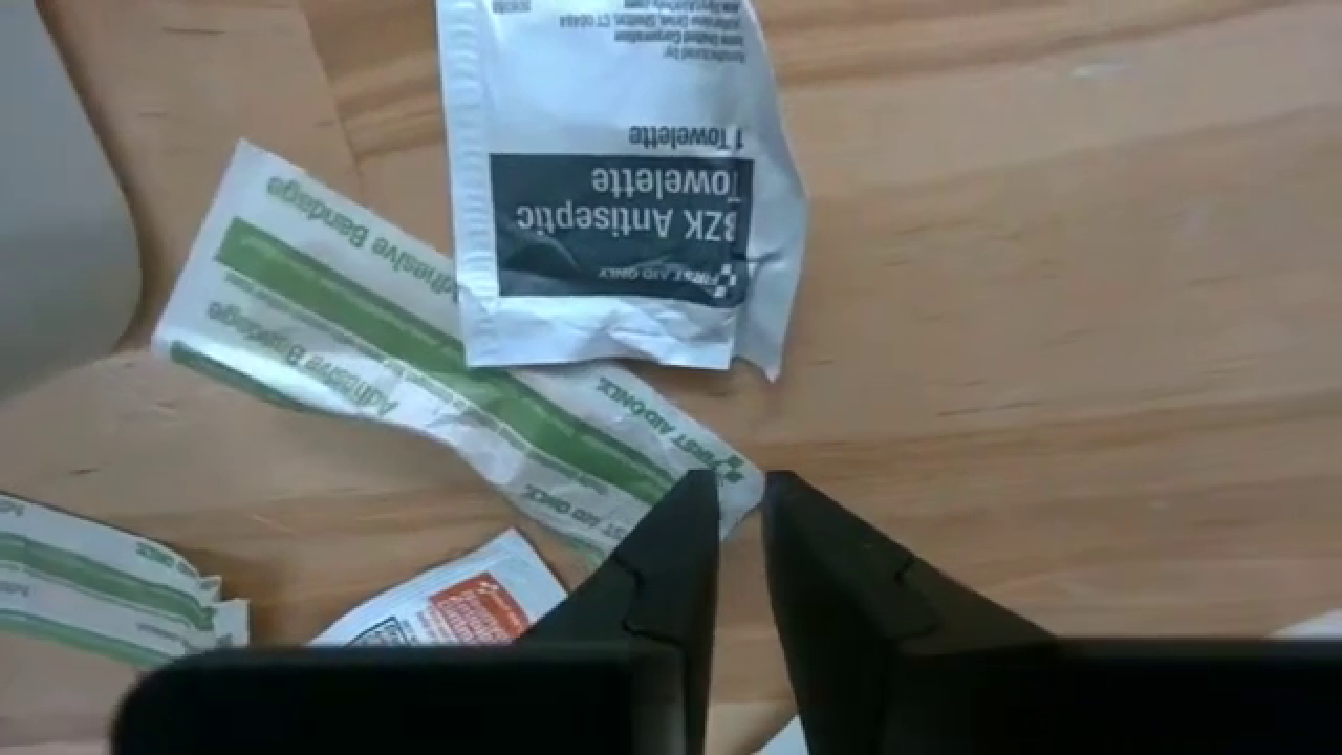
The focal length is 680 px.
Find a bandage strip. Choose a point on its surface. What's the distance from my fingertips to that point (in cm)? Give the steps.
Where the fingertips would meet: pixel (752, 493), depth ≈ 10.9 cm
Bandage strip: pixel (420, 344), depth ≈ 10.5 cm
Forward = object depth − fingertip depth = 10.5 − 10.9 = -0.4 cm
Right of the fingertips ≈ -5.2 cm
Down from the fingertips ≈ -2.4 cm
Total distance = √(forward² + right² + down²) = √((-0.4)² + (-5.2)² + (-2.4)²) = 5.7 cm
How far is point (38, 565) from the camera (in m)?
0.13
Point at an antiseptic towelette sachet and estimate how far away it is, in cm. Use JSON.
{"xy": [619, 189], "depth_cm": 9.3}
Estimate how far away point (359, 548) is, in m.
0.12
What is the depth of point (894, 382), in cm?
10.0
